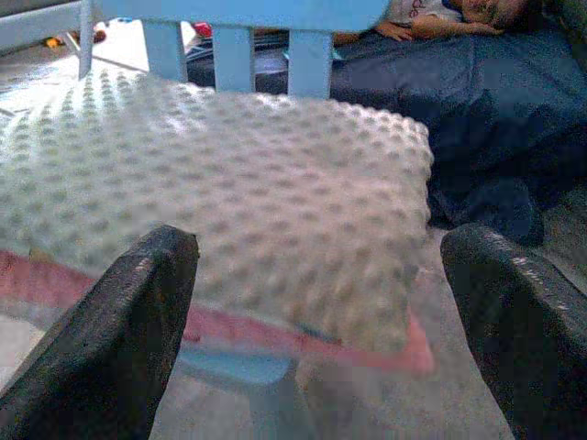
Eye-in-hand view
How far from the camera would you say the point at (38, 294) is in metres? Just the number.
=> 0.271
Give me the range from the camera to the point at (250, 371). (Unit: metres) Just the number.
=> 0.285
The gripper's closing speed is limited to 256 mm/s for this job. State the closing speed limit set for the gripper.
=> The gripper's closing speed limit is 256 mm/s.
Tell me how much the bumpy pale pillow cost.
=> Can't tell from the photo.
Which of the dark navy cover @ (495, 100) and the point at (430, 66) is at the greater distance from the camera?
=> point at (430, 66)
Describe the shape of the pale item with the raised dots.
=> Roughly rectangular, with rounded corners.
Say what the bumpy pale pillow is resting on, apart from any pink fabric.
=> The pillow is on a light blue chair.
